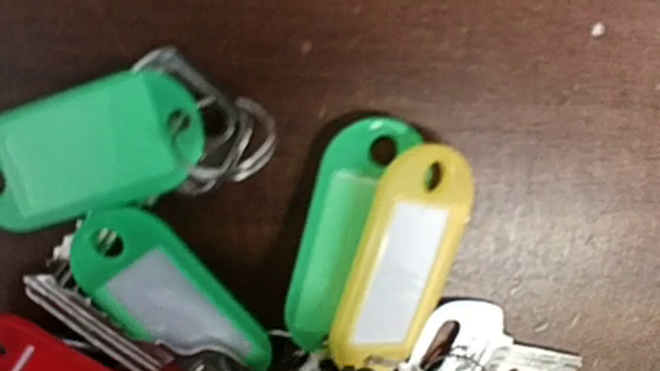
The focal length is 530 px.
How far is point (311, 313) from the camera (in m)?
0.098
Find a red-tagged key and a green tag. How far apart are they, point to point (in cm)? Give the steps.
Red-tagged key: pixel (25, 362), depth ≈ 8.8 cm
Green tag: pixel (364, 149), depth ≈ 9.6 cm
Offset across the image ≈ 7.9 cm
Depth offset = 9.6 − 8.8 = 0.8 cm
Straight-line distance = √(offset across the image² + depth offset²) = √(7.9² + 0.8²) = 7.9 cm
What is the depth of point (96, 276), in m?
0.091
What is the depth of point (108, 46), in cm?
8.9
